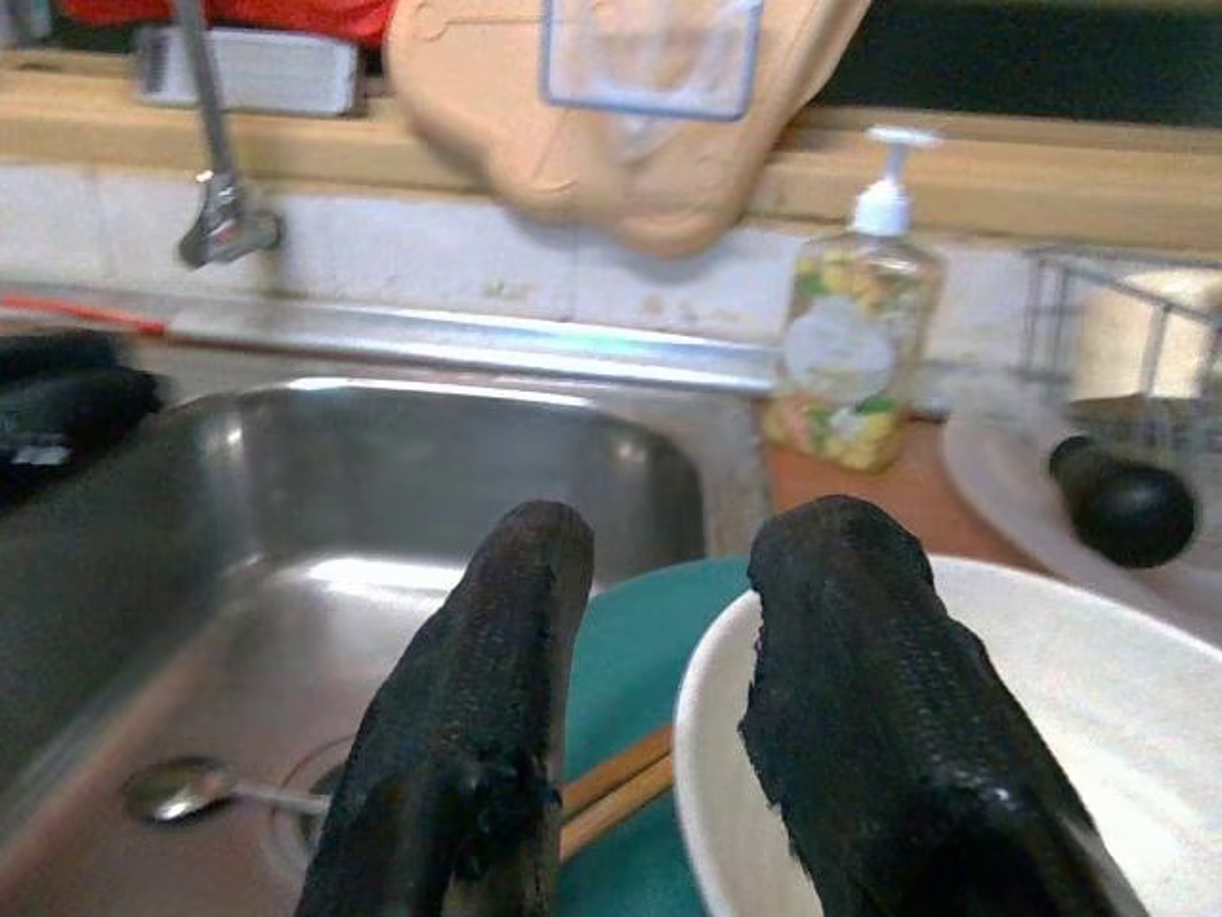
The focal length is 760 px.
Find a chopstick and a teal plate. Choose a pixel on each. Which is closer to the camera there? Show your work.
Chopstick: at (613, 791), depth ≈ 16.9 cm
Teal plate: at (642, 629), depth ≈ 23.6 cm
Depths: 16.9 < 23.6
Closer: chopstick
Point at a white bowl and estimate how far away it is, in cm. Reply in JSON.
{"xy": [1117, 688], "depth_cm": 19.7}
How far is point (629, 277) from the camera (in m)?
0.558
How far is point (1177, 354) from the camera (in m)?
0.399
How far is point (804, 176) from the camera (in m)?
0.519
